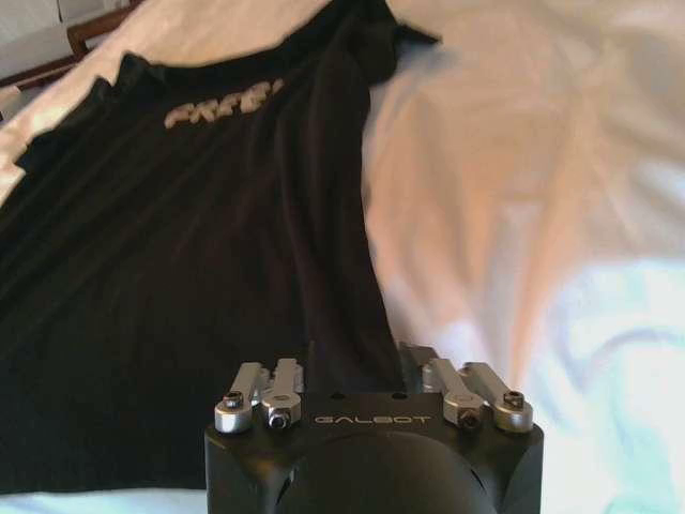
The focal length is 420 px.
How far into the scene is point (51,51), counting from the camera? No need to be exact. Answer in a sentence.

The distance between the lens and point (51,51) is 297cm.

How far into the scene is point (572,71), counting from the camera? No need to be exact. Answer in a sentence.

The distance between the lens and point (572,71) is 36cm.

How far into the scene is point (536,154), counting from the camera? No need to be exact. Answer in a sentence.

The distance between the lens and point (536,154) is 33cm.

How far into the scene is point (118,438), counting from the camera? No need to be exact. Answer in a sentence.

The distance between the lens and point (118,438) is 29cm.

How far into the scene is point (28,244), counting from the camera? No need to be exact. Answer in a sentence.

The distance between the lens and point (28,244) is 44cm.

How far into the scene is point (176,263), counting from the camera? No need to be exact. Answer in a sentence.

The distance between the lens and point (176,263) is 36cm.

